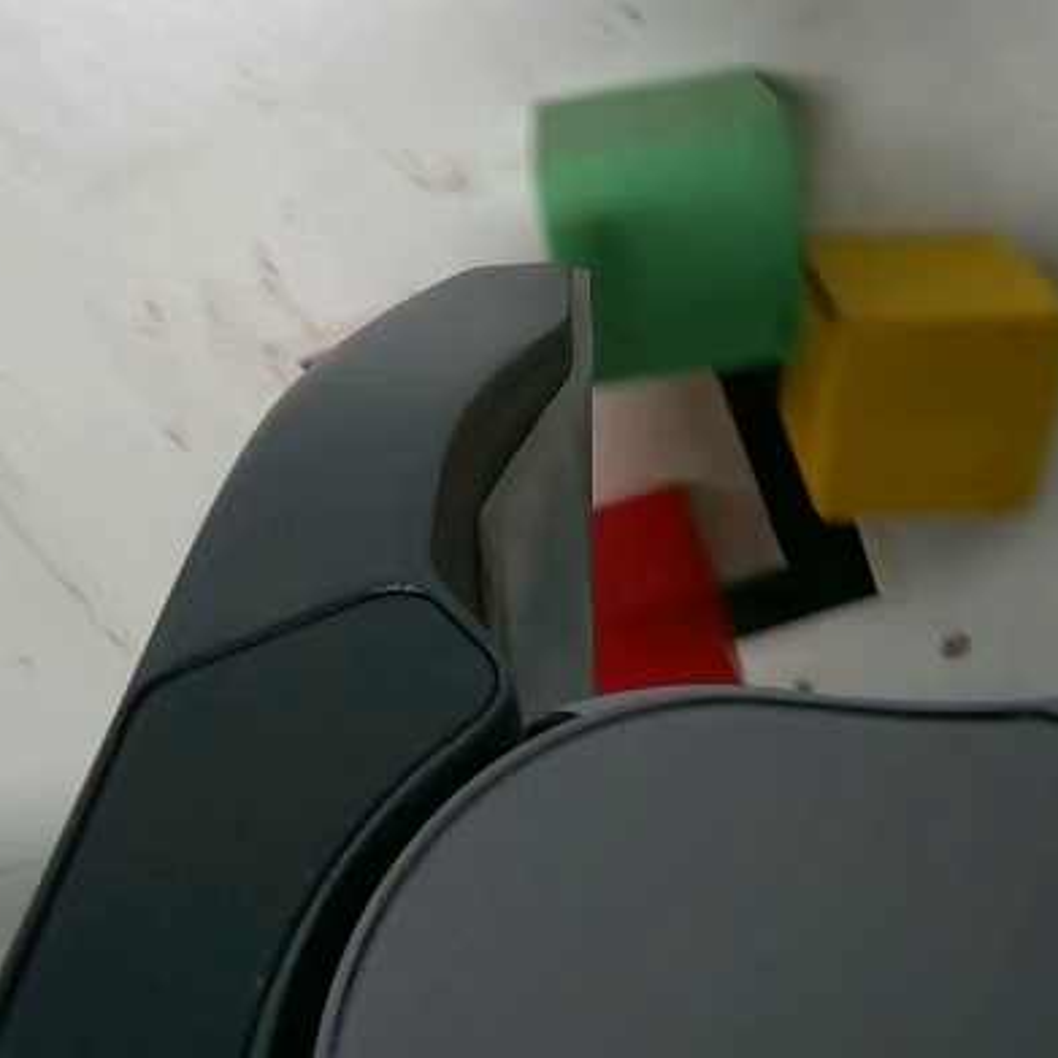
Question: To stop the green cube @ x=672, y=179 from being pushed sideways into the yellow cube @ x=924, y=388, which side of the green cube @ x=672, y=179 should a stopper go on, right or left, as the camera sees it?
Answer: right

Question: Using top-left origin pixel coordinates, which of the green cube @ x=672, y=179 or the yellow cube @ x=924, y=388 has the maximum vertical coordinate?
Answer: the yellow cube

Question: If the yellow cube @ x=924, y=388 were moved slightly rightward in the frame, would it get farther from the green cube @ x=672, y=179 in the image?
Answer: yes

